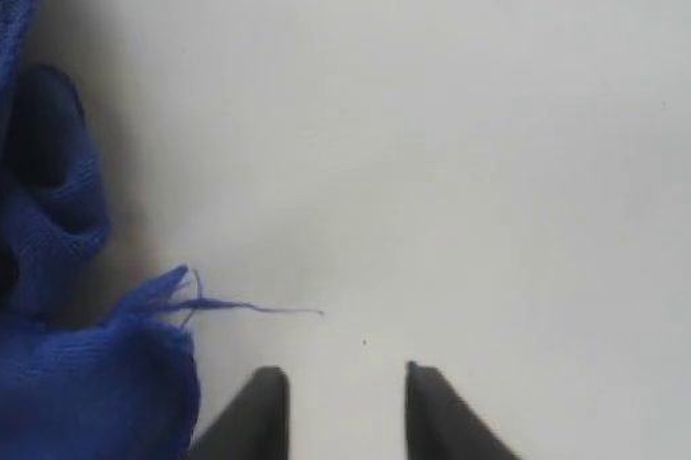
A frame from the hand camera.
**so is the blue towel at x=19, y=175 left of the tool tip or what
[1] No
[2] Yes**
2

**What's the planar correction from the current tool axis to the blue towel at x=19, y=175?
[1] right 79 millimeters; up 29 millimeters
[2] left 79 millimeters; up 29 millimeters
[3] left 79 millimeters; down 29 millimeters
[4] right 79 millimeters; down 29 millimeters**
2

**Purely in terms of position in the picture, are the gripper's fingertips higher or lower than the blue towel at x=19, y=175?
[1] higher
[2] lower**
2

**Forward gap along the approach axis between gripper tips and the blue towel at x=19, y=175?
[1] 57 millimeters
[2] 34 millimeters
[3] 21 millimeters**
1

